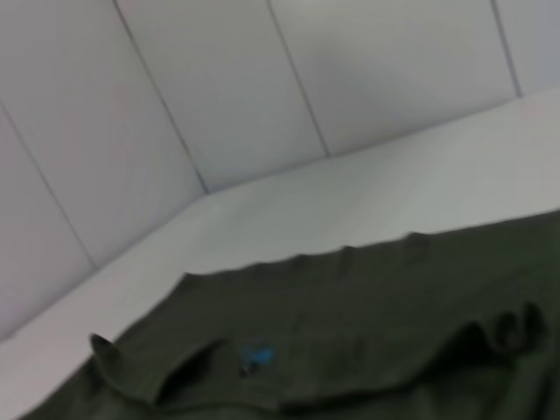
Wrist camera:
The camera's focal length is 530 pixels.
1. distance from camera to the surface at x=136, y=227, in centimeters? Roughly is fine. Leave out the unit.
120
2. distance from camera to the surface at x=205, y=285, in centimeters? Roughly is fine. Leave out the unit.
73
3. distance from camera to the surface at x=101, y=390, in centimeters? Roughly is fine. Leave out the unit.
56
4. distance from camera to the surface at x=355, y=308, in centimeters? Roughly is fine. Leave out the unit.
49
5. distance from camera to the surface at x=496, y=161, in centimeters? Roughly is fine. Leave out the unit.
71
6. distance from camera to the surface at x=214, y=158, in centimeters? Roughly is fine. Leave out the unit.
131
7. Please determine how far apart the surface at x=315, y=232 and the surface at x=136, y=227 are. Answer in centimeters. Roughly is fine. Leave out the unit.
59
